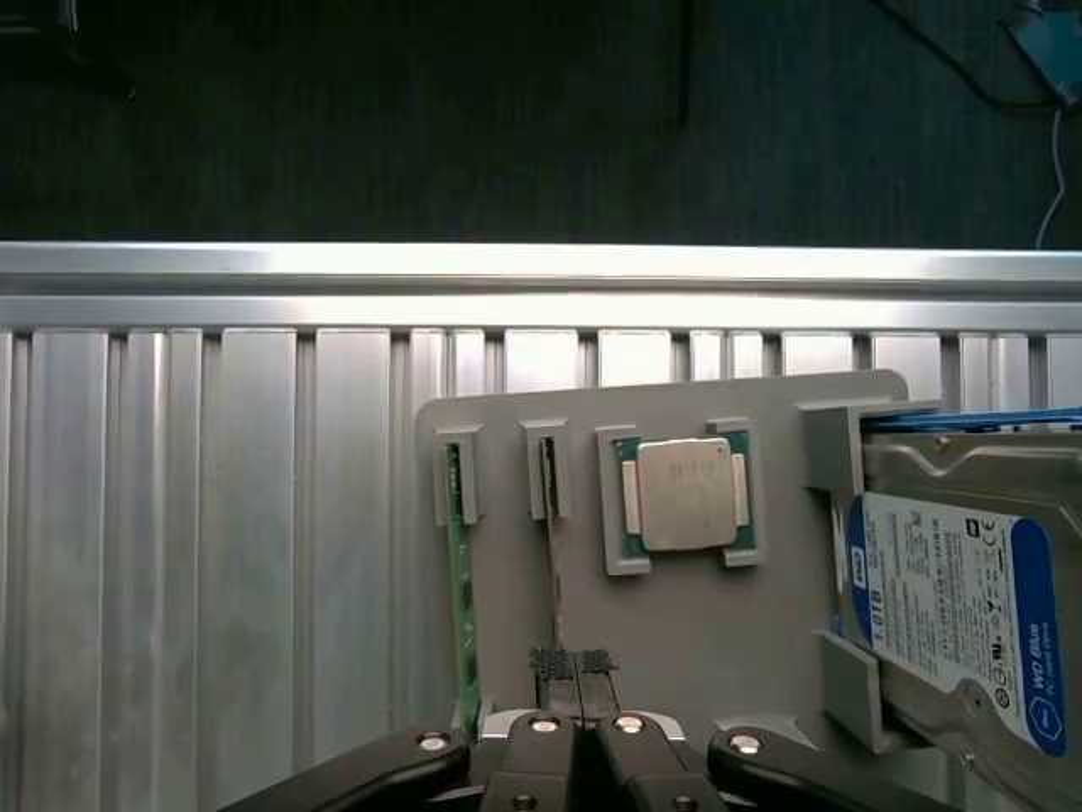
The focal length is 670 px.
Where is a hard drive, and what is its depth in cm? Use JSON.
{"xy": [964, 528], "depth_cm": 19.0}
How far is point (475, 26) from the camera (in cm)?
116.7
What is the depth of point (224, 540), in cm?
28.0
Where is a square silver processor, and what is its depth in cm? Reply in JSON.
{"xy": [685, 474], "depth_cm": 26.3}
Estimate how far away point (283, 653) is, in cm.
27.9
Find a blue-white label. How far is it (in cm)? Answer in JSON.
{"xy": [952, 591], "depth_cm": 19.6}
